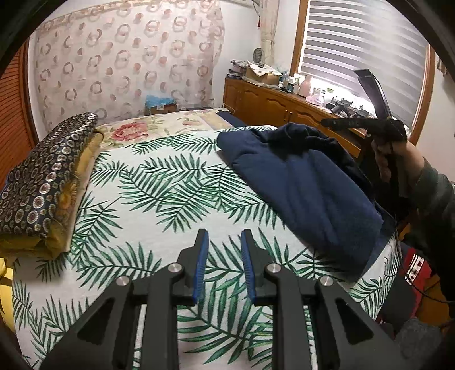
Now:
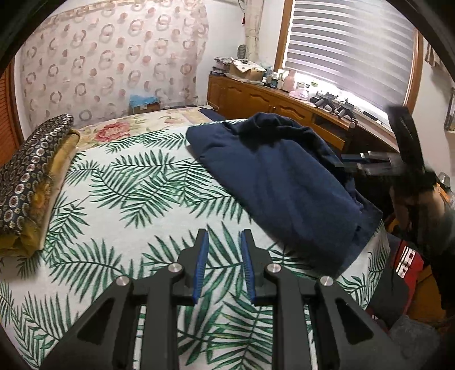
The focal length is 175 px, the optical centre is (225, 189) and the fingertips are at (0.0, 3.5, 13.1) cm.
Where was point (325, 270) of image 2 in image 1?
[349, 273]
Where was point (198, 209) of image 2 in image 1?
[236, 215]
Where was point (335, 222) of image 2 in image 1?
[358, 228]
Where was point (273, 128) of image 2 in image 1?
[303, 138]
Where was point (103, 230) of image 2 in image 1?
[138, 234]
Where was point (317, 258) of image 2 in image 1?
[342, 262]
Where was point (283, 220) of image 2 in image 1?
[315, 228]
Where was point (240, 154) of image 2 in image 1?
[270, 161]
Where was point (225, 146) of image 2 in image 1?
[256, 153]
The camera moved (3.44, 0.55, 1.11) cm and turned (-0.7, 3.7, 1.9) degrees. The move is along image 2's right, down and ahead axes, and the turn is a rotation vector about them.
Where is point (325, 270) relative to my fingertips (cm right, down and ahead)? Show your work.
In image 1: (349, 273)
Lens distortion: too large to triangulate
Depth by eye ~ 15.8 cm
Right of the camera ~ 11.3 cm
Down from the camera ~ 9.1 cm
From the fingertips = (right, down, depth) - fingertips = (11.3, 9.1, 15.8) - (0.0, 3.5, 13.1) = (11.3, 5.6, 2.7) cm
Between the fingers? no
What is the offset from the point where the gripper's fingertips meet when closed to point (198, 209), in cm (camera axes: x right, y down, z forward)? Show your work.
In image 1: (236, 215)
Lens distortion: small
Corrected for the turn = (236, 215) rotated by (0.7, -3.7, -1.9) degrees = (225, 213)
Shift in x = 225 - 198 = 27 px
Pixels from centre = 225 - 225 = 0 px
Depth = (focal length * move right - pixels from centre * move ahead) / shift = (175 * 3.44 - 0 * 1.11) / 27 = (602 - 0) / 27 = 602 / 27 = 22.3 cm
Right of the camera ~ -3.5 cm
Down from the camera ~ 2.7 cm
From the fingertips = (right, down, depth) - fingertips = (-3.5, 2.7, 22.3) - (0.0, 3.5, 13.1) = (-3.5, -0.8, 9.2) cm
Between the fingers? no
